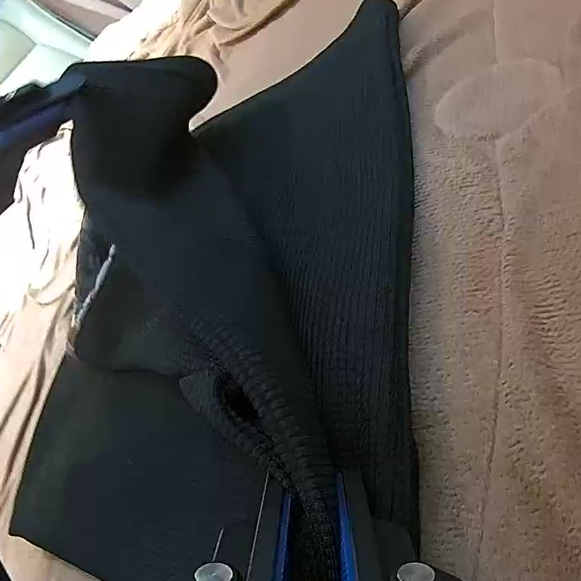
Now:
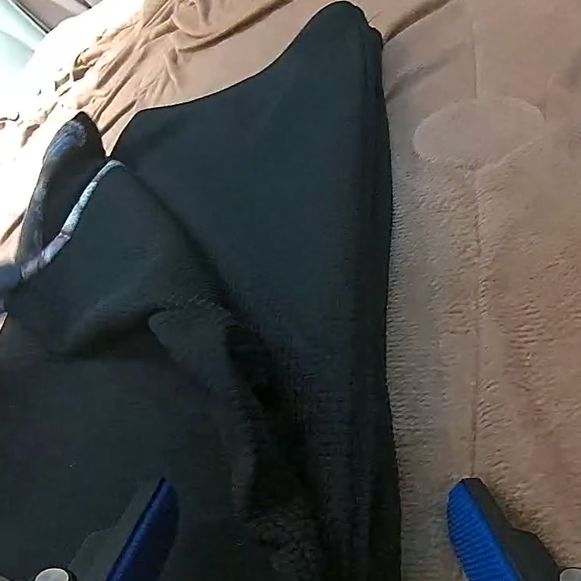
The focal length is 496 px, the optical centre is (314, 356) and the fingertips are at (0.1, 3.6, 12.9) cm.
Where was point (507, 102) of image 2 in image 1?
[526, 64]
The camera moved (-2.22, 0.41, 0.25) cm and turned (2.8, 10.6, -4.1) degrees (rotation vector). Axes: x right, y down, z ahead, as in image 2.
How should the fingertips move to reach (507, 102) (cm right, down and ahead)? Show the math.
Same point in image 1: (526, 64)
Lens distortion: too large to triangulate
Depth ≈ 20.0 cm
Right of the camera ≈ 9.2 cm
Down from the camera ≈ -12.1 cm
From the fingertips = (right, down, depth) − fingertips = (9.2, -12.1, 20.0) − (0.1, 3.6, 12.9) = (9.1, -15.7, 7.1) cm
Between the fingers? no
